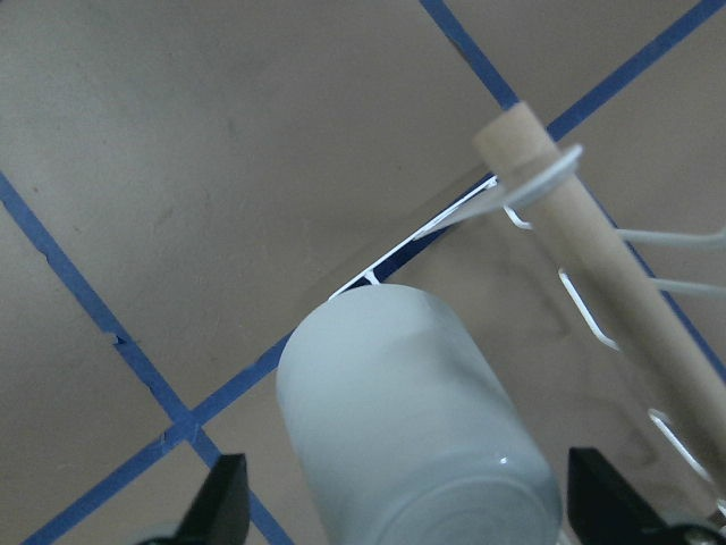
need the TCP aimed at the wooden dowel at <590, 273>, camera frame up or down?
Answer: up
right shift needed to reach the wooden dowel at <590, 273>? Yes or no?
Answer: yes
